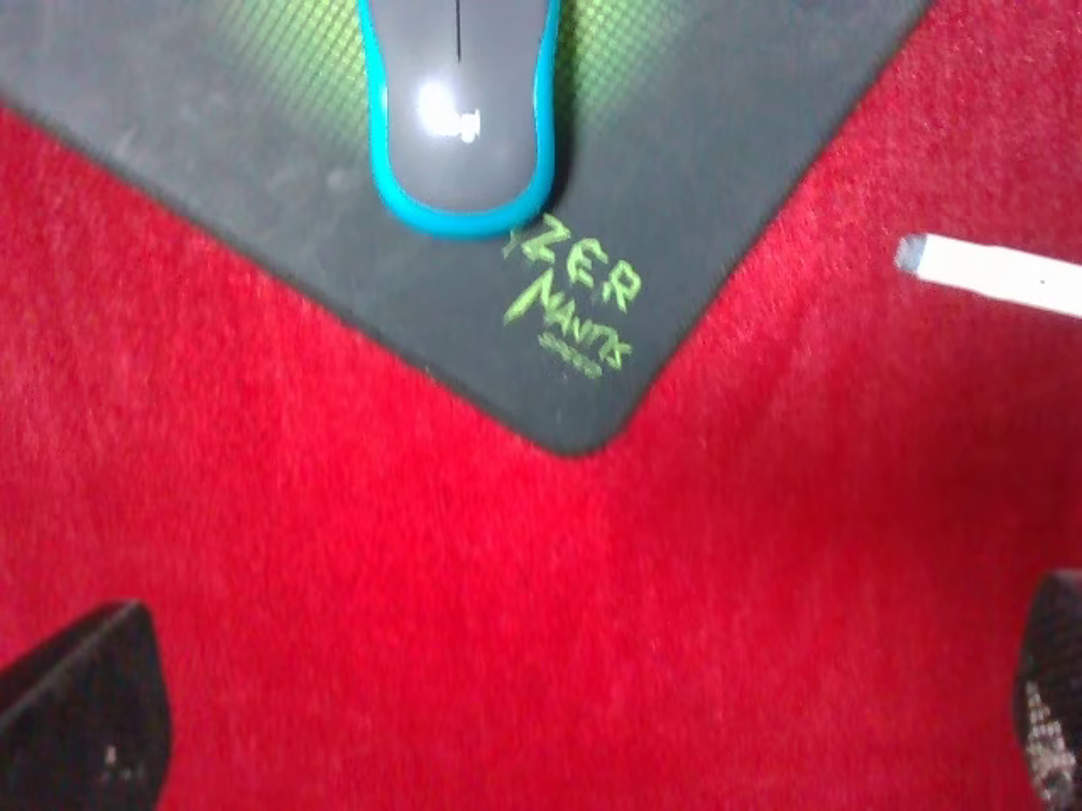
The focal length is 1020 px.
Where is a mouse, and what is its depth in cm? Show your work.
Pixel: (460, 68)
Opposite edges: (371, 119), (553, 119)
Size in pixels = 553 − 371 = 182 px
Actual size ≈ 5.3 cm
Distance from the camera = focal length × actual size / size in pixels = 1020 × 5.3 / 182 = 29.7 cm
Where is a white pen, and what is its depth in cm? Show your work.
Pixel: (1005, 274)
Opposite edges: (986, 297), (997, 247)
Size in pixels = √((997 − 986)² + (297 − 247)²) = 51 px
Actual size ≈ 1.7 cm
Distance from the camera = focal length × actual size / size in pixels = 1020 × 1.7 / 51 = 34.0 cm
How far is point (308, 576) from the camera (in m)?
0.36
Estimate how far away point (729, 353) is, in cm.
35.1
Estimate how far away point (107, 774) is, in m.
0.10
